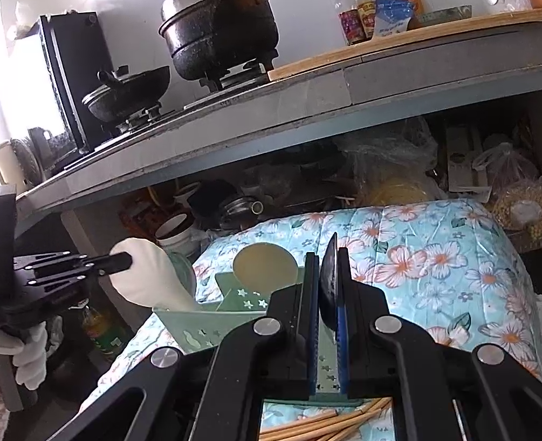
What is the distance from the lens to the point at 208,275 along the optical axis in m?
0.61

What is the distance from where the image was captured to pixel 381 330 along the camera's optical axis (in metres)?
0.08

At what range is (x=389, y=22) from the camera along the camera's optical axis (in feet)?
2.42

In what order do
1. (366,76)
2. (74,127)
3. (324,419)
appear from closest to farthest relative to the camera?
(324,419), (366,76), (74,127)

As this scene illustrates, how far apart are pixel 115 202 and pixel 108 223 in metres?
0.09

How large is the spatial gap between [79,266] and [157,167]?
403 millimetres

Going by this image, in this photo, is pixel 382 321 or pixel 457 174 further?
pixel 457 174

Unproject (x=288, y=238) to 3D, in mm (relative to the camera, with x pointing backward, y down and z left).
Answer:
(-584, 32, -31)

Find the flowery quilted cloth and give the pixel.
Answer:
[436,256]

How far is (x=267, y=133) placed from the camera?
0.53 meters

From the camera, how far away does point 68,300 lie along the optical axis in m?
0.23

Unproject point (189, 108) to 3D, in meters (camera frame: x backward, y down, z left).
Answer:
(-0.665, -0.232, 0.180)

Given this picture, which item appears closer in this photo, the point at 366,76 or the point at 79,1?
the point at 366,76

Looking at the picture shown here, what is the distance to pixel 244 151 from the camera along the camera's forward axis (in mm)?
613

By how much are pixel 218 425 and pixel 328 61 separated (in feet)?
1.60

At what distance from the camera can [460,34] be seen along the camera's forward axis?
1.144 ft

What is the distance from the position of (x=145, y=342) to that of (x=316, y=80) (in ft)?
1.63

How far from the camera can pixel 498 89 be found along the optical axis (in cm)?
39.6
